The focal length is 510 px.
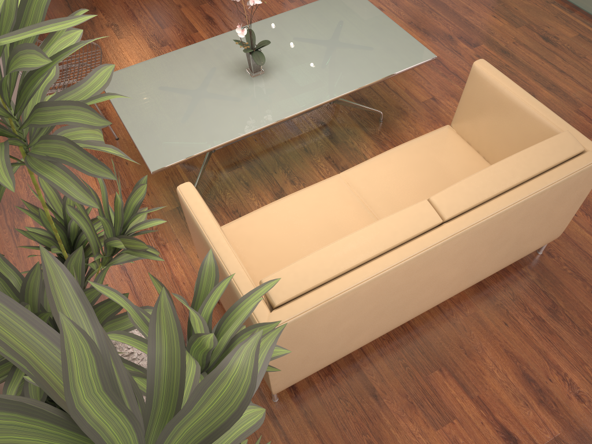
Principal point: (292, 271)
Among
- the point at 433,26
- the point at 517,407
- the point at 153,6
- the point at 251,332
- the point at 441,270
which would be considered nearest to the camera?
the point at 251,332

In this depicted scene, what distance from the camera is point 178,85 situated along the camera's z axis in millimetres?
3055

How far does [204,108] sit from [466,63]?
223 cm

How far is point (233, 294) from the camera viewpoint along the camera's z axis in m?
2.06

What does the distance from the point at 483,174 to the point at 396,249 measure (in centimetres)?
54

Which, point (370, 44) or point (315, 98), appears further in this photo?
point (370, 44)

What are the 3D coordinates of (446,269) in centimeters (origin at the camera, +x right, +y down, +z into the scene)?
(70, -1, 230)

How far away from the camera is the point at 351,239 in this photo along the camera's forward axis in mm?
2043

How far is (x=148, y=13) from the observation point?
4526 millimetres

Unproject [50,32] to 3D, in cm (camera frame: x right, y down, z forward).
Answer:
(-58, -57, 122)

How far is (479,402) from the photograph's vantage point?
98.6 inches

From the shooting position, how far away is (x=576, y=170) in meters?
2.25

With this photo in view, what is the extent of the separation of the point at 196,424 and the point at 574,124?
3.77 meters

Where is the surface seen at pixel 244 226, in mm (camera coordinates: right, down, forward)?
(-247, -230, 2626)

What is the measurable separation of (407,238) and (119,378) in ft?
5.10

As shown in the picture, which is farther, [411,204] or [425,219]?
[411,204]

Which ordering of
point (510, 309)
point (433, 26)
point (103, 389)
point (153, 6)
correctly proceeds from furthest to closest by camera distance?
point (153, 6), point (433, 26), point (510, 309), point (103, 389)

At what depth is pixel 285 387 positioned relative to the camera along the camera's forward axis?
2386 millimetres

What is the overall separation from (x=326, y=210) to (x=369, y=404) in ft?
3.29

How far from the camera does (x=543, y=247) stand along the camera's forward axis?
9.56 feet

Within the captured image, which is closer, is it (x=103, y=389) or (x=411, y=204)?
(x=103, y=389)

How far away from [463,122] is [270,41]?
1.33 m

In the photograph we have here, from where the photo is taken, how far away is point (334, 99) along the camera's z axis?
9.67 feet
